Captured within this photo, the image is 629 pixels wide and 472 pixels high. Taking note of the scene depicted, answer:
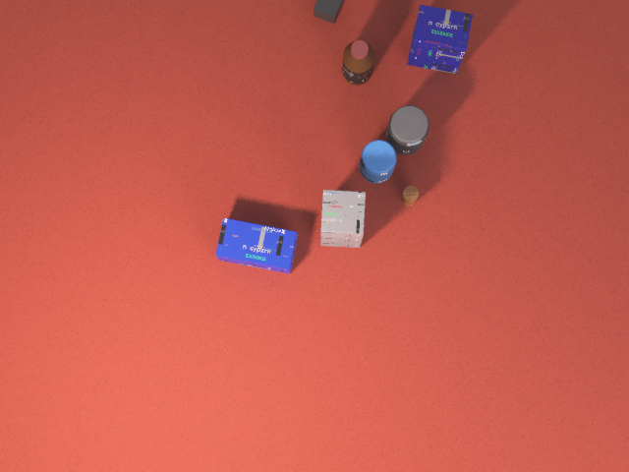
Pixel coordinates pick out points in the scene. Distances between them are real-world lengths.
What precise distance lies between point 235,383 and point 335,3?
71.6 cm

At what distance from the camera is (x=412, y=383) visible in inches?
90.99

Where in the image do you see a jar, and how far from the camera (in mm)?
[377, 161], 2259 mm

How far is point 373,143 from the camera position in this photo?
2.26m

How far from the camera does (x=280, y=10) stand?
94.53 inches

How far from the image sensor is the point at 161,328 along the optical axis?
2.33m

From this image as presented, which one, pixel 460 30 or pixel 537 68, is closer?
pixel 460 30

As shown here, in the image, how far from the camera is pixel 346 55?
227.1 centimetres

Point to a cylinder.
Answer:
[409, 196]

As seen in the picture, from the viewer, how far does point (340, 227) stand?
7.052 ft

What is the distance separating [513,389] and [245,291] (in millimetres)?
514

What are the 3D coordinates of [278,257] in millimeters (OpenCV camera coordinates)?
(-63, 37, 2261)

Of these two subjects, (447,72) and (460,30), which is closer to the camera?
(460,30)

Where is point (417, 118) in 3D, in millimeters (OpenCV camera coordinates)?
(180, -206, 2262)

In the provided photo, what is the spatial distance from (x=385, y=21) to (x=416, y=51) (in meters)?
0.14

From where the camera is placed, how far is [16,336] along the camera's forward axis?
2324 mm

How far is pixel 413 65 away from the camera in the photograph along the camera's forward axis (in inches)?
93.76

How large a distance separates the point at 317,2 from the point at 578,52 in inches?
19.37
